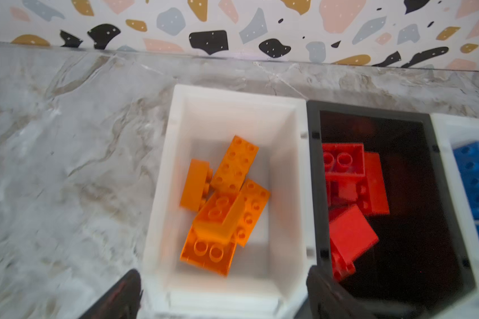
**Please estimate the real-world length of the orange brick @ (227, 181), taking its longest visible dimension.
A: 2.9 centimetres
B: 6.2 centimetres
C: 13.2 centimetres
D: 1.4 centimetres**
B: 6.2 centimetres

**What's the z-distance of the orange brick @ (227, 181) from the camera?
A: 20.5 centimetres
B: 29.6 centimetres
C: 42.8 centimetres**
A: 20.5 centimetres

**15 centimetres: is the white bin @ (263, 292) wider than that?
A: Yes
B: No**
B: No

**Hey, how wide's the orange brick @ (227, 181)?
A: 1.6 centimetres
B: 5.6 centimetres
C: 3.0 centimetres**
C: 3.0 centimetres

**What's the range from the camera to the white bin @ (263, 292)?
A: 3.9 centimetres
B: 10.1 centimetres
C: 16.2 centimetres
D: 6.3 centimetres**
C: 16.2 centimetres

